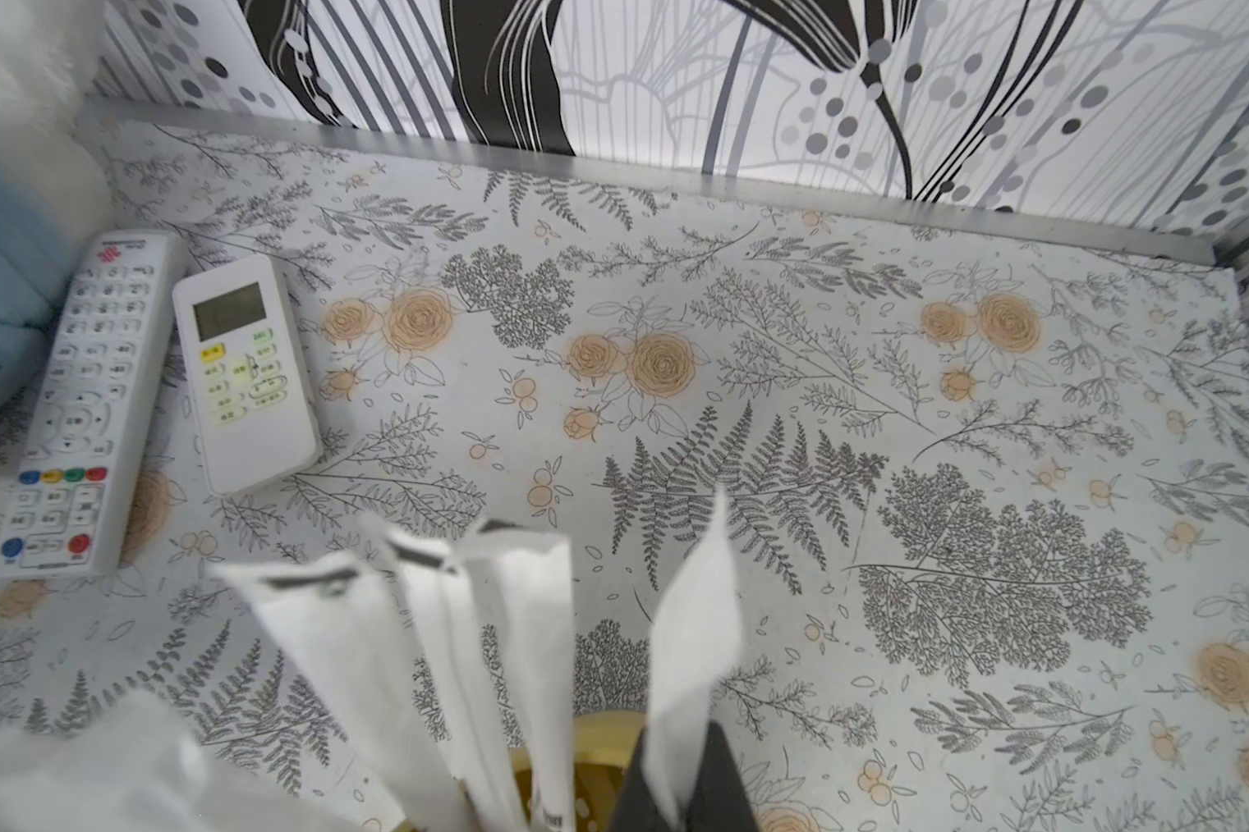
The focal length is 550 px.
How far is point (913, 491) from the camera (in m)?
0.30
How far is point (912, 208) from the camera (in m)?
0.39
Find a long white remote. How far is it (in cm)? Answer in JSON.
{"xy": [66, 512], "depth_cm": 26.9}
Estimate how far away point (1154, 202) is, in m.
0.37
